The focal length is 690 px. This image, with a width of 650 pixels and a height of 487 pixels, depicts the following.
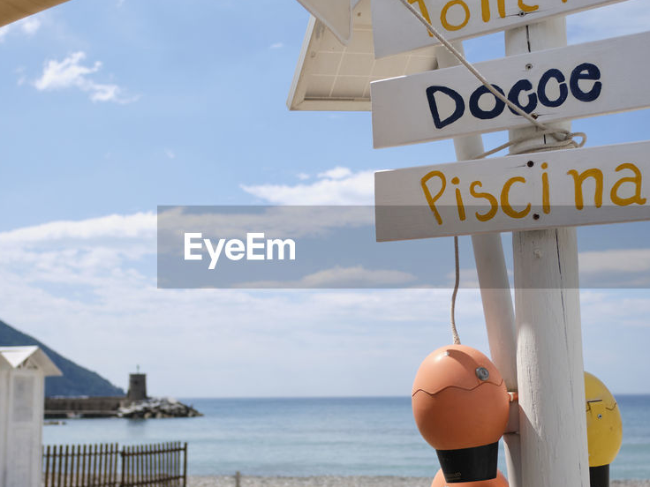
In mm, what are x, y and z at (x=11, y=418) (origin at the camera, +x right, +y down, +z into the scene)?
(-5434, 3037, 11878)

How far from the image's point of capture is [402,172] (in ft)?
8.50

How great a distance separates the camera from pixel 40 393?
12.6 meters

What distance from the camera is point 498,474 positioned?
2631 mm

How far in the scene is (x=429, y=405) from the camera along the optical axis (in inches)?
102

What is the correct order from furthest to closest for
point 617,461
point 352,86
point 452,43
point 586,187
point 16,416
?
point 617,461 > point 16,416 > point 352,86 > point 452,43 > point 586,187

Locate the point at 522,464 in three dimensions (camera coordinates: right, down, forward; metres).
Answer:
(0.73, 0.81, 2.52)

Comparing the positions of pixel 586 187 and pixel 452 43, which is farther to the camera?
pixel 452 43

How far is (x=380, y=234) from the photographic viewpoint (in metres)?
2.61

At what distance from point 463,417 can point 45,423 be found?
8337 cm

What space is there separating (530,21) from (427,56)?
126 centimetres

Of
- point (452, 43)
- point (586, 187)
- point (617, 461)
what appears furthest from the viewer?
point (617, 461)

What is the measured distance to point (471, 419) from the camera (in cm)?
251

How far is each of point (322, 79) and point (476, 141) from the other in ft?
4.56

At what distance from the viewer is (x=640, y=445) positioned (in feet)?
145

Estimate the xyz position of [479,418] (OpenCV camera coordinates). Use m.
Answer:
(0.57, 0.64, 2.51)

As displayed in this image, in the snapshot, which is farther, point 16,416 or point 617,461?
point 617,461

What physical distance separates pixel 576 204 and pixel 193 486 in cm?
1768

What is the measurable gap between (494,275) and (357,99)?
1.82 metres

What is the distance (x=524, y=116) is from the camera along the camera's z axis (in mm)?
2469

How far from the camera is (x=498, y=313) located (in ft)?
9.29

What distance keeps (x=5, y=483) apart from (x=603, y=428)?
11460 mm

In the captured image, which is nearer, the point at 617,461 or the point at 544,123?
the point at 544,123
